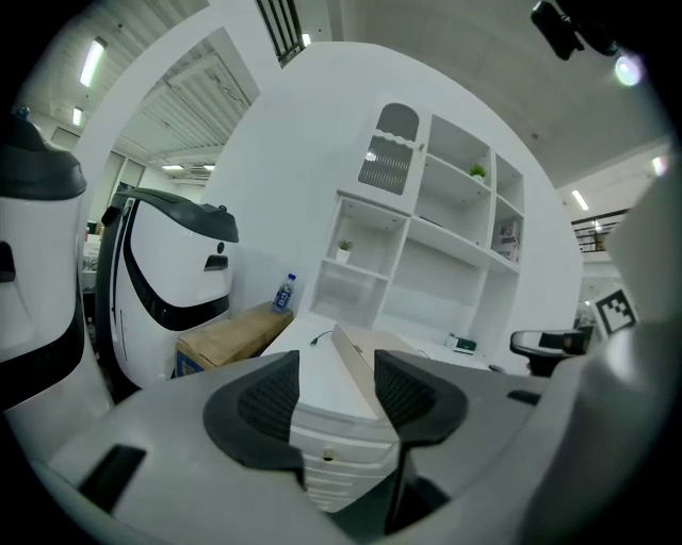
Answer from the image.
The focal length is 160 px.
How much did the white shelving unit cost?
I can't tell its price from the photo.

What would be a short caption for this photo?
Robot gripper facing a white desk and shelves

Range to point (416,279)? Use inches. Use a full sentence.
From the lens, point (416,279) is about 33.7 inches away.

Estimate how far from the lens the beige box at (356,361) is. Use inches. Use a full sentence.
The distance between the camera and the beige box at (356,361) comes out to 13.5 inches.

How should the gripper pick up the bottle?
Grip it gently around the middle and keep it upright so it isn't crushed or spilled.

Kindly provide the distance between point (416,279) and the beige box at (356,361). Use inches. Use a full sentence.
Taking depth into account, point (416,279) and the beige box at (356,361) are 26.2 inches apart.

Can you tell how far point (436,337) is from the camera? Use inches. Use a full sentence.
The distance between the lens and point (436,337) is 31.8 inches.

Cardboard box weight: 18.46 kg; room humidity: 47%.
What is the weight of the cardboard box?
18.46 kg

